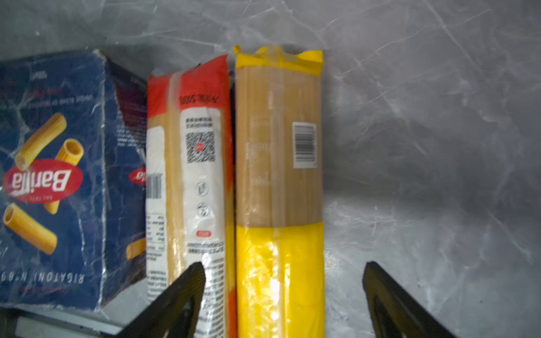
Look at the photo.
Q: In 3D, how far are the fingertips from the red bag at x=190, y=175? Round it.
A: 10 cm, roughly.
